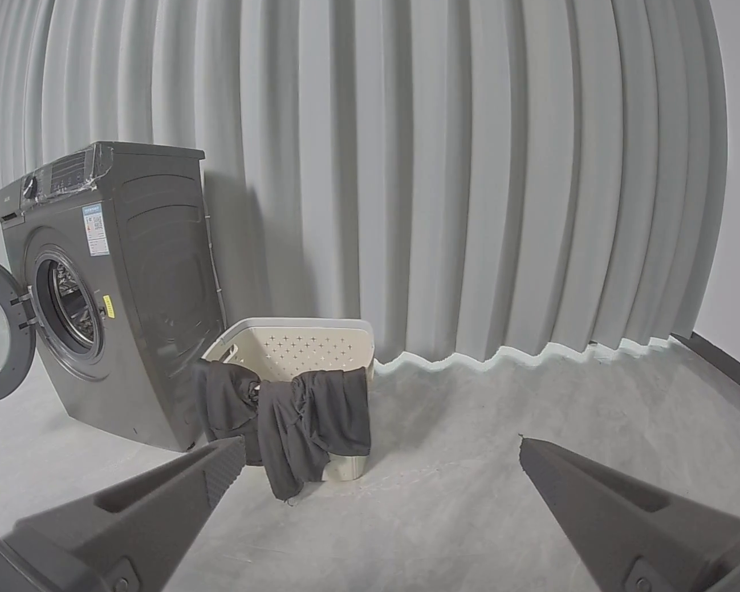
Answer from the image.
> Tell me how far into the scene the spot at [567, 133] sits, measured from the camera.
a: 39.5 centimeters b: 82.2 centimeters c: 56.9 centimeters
b
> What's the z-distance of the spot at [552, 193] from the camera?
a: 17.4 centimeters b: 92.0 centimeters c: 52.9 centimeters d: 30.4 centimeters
b
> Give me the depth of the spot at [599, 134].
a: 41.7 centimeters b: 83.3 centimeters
b
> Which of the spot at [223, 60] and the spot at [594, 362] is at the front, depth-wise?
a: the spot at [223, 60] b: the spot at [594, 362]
a
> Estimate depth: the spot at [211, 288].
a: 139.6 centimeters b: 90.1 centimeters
b
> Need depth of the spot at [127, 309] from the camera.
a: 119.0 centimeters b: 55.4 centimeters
b
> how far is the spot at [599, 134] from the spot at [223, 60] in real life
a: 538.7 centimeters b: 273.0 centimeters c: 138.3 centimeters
c
